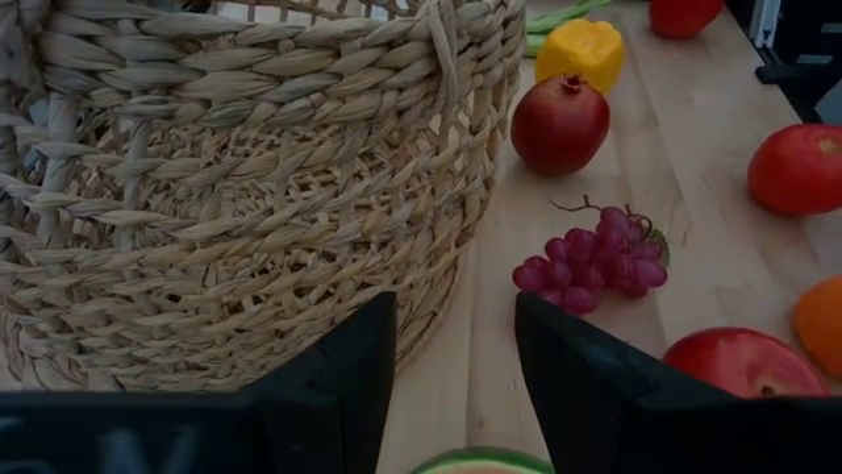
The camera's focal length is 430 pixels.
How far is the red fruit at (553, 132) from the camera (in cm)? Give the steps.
Actual size ~ 8.1 cm
Endpoints: (531, 169), (585, 83)
Size in pixels = sqrt((585 - 531)**2 + (169 - 83)**2) = 102 px
Depth = focal length * actual size / size in pixels = 430 * 8.1 / 102 = 34.1 cm
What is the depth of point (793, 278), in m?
0.33
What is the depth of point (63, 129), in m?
0.14
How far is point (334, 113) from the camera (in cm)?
15.0
